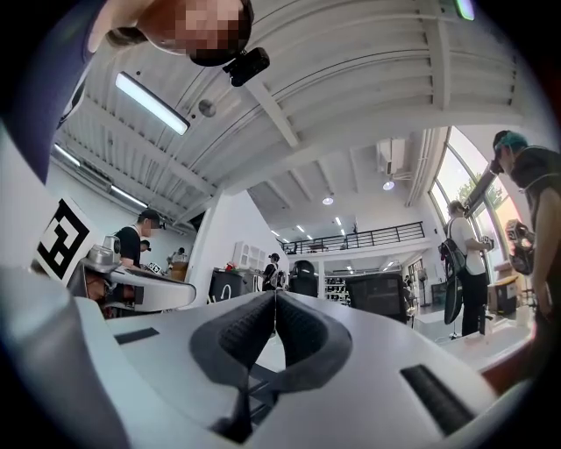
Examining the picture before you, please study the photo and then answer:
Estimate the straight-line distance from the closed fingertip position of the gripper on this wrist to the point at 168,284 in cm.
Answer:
11.2

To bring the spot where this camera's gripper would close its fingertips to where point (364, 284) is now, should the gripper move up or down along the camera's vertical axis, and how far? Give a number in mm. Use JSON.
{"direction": "down", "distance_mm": 398}

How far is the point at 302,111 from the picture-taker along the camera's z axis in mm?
1203

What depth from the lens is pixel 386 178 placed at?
4.62 m

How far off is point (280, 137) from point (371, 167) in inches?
199.60

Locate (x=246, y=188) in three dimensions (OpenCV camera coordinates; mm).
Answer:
(-509, -632, 2081)

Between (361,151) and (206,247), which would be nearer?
(206,247)

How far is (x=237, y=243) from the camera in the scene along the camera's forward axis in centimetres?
324.5

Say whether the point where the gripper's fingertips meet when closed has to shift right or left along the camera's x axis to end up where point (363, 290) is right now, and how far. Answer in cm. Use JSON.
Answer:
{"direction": "right", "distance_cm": 68.6}

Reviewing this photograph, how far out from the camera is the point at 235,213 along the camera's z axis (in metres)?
3.33

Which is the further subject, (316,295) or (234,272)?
(234,272)

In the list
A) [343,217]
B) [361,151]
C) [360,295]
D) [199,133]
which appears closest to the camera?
[360,295]

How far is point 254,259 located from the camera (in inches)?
135.37

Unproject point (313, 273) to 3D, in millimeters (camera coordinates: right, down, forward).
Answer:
(316, 414, 1125)

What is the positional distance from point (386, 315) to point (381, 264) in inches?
212.47

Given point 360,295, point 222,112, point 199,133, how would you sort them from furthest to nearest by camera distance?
point 199,133
point 222,112
point 360,295

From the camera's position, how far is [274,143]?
62.74 inches

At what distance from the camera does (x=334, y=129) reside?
1202mm

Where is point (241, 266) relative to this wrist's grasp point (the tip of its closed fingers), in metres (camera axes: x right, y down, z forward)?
(-0.856, 0.878, 2.902)

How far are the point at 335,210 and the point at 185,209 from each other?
20.483ft

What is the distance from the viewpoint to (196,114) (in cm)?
116.1

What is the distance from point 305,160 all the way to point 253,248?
8.613 feet

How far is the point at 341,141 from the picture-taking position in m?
1.21

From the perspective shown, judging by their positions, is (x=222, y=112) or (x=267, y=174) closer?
(x=222, y=112)

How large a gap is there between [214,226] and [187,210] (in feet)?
6.52

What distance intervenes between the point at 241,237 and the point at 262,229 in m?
0.95

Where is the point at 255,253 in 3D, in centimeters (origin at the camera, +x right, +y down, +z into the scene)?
(-60.8, 70.9, 351.7)
